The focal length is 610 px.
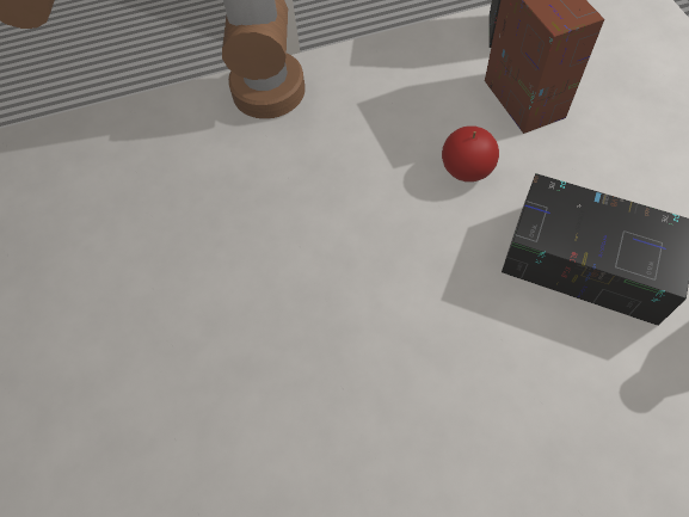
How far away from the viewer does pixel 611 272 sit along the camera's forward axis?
0.612 metres

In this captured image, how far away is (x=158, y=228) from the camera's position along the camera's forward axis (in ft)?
2.447

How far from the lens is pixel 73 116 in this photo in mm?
839

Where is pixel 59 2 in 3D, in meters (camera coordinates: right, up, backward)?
(-1.130, 1.011, -2.360)

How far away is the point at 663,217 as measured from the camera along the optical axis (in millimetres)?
638

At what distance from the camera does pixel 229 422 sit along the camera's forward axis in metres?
0.633

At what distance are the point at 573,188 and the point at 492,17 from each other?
324 mm

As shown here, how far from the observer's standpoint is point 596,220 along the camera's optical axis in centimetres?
64.0

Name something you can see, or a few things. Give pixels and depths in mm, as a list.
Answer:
- box (540,47): 673 mm

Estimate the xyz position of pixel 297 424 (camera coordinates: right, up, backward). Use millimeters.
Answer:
(-47, -167, -628)

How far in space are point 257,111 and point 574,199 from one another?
41.4 cm

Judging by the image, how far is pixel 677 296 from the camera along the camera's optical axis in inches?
23.54

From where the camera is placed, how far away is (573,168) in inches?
29.79

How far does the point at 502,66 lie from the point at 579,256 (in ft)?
0.940
